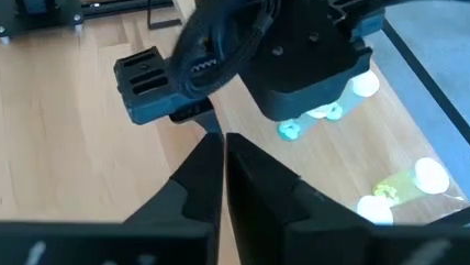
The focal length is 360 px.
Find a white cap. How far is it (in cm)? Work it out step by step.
Location: (432, 178)
Endpoints: (432, 158), (432, 194)
Apparent size = 194 - 158 = 36 px
Physical size: about 2.8 cm
Distance from the camera = focal length * physical size / apparent size = 360 * 2.8 / 36 = 28.0 cm
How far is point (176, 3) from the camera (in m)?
0.418
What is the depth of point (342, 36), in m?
0.181
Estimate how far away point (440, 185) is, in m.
0.275
